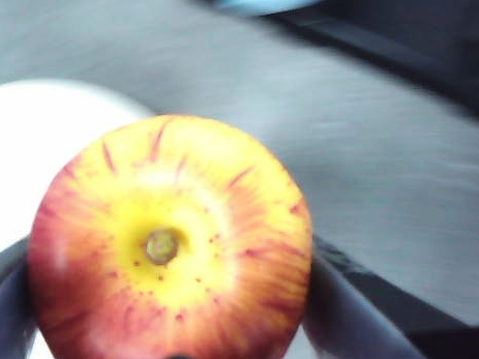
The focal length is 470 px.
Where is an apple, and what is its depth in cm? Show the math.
Pixel: (169, 245)
Endpoints: (27, 256), (310, 253)
Size in pixels = sqrt((310 - 27)^2 + (256 - 253)^2) = 283 px
Physical size: about 6.3 cm
Distance = focal length * physical size / size in pixels = 470 * 6.3 / 283 = 10.5 cm
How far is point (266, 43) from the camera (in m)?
0.290
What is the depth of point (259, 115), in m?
0.275
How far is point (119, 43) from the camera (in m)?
0.301
